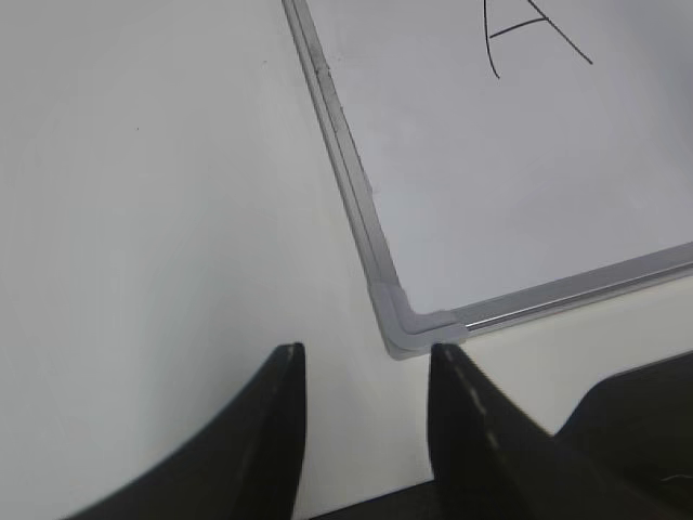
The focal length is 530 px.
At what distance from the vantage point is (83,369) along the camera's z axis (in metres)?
0.341

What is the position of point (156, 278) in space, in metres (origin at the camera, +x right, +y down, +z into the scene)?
(-0.130, 0.025, 0.364)

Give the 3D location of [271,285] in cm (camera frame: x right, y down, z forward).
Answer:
(-5.0, 2.9, 35.4)

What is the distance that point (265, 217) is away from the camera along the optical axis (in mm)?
378

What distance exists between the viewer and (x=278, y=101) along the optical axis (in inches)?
16.63

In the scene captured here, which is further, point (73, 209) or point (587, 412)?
point (73, 209)

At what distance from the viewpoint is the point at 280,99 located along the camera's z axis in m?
0.423

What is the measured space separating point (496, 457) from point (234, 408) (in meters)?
0.042

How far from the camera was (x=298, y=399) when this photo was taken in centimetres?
10.8

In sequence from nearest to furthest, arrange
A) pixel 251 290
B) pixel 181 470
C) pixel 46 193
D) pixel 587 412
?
1. pixel 181 470
2. pixel 587 412
3. pixel 251 290
4. pixel 46 193

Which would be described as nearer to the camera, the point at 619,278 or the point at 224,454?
the point at 224,454

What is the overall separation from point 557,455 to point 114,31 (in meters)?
0.509

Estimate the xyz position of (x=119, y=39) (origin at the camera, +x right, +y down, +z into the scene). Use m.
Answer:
(-0.198, -0.177, 0.468)

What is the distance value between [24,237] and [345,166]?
238mm

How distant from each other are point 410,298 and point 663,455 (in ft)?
0.518

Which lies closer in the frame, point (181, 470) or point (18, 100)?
point (181, 470)

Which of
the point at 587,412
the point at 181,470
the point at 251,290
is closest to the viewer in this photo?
the point at 181,470

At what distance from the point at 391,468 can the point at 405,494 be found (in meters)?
0.015

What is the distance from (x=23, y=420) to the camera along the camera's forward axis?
33.0 centimetres

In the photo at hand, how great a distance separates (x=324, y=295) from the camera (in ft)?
1.142

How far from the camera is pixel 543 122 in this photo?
0.386 meters

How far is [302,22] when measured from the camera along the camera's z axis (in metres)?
0.452

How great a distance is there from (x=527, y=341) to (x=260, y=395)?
26.5 centimetres
